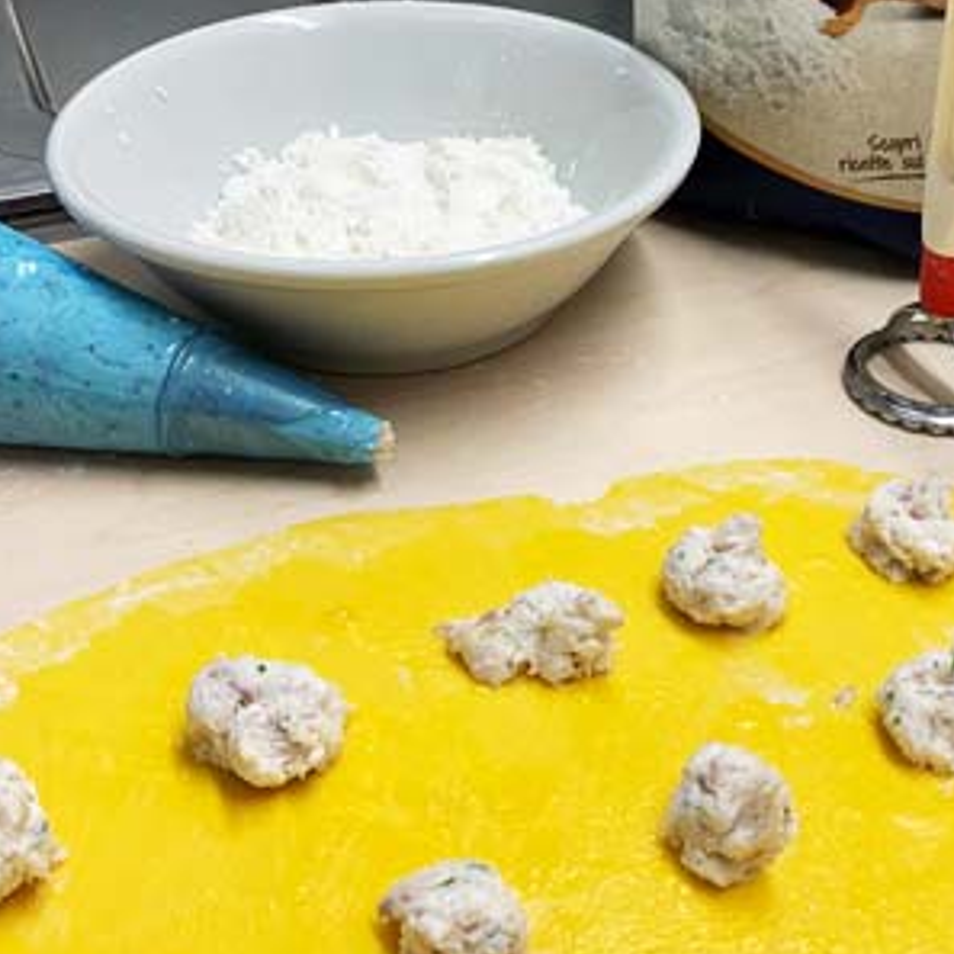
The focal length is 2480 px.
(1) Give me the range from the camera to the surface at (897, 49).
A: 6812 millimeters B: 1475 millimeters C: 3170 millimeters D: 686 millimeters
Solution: D
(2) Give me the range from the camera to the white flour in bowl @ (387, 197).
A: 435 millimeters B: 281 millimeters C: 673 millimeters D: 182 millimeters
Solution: C
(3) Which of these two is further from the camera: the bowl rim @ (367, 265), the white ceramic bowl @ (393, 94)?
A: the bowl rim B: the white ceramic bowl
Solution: B
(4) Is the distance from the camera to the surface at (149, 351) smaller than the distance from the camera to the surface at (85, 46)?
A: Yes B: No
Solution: A
